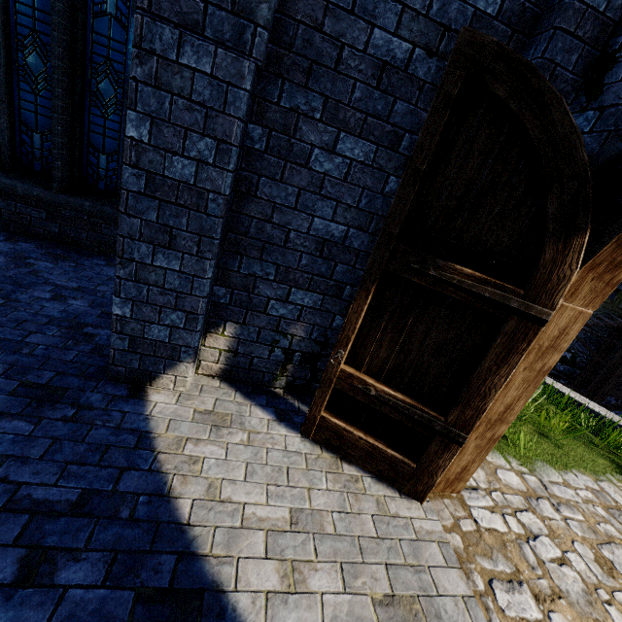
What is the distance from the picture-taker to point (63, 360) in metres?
3.18

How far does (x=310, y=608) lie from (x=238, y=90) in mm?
3546

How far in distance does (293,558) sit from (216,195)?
2.79 m

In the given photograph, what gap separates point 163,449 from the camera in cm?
265

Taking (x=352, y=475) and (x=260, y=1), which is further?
(x=352, y=475)

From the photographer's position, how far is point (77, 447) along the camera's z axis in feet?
7.98

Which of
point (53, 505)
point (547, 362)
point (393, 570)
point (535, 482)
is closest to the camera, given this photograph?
point (53, 505)

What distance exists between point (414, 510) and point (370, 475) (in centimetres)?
47

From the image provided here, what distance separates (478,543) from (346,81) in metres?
4.18

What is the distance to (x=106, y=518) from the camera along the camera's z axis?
2076 mm

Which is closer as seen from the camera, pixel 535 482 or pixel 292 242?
pixel 292 242

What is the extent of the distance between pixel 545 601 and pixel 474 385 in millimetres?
1873

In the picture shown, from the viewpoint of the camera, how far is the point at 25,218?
5.35 metres

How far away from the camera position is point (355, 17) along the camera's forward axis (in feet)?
7.84

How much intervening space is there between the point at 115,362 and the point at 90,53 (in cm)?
504

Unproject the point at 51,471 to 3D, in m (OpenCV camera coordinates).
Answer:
(-1.85, 1.15, 2.22)

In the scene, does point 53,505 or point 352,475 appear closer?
point 53,505

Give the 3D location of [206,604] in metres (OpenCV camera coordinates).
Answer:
(-0.62, 1.74, 1.85)

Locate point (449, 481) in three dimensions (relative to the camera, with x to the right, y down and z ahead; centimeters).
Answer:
(140, 173, 315)

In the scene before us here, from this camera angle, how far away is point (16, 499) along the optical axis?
202cm

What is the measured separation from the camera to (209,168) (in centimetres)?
244

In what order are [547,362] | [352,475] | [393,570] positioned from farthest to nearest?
1. [352,475]
2. [547,362]
3. [393,570]

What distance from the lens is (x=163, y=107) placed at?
88.3 inches
